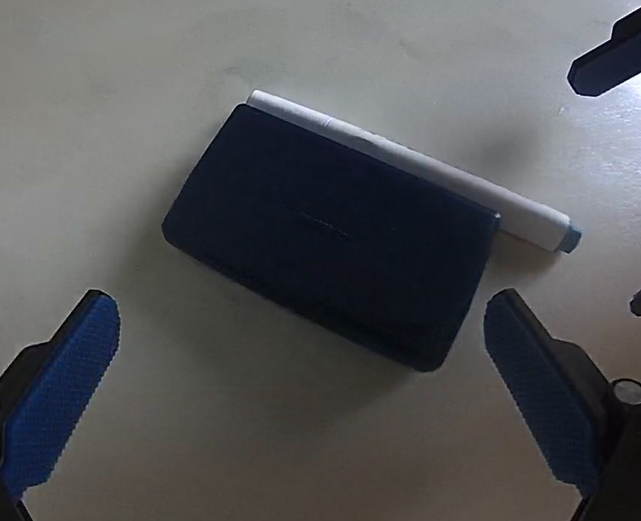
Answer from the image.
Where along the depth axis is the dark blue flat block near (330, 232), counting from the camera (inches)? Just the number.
4.8
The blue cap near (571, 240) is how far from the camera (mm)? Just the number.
134
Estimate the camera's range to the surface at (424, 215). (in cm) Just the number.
11.9
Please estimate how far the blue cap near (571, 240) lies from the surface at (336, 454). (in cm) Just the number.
10.0
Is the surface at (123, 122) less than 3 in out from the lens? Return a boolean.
False
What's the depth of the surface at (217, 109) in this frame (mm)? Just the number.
159
